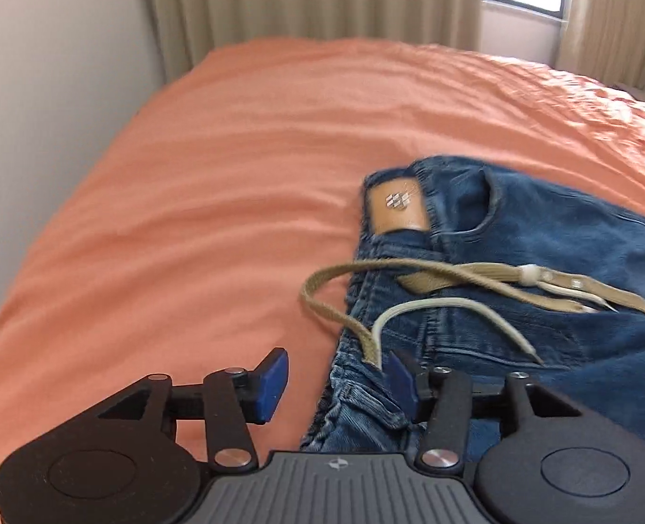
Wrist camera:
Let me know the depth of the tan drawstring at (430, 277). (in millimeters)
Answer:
About 218 mm
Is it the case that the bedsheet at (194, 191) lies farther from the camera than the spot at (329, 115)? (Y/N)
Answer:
N
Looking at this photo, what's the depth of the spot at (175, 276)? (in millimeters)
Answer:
About 250 mm
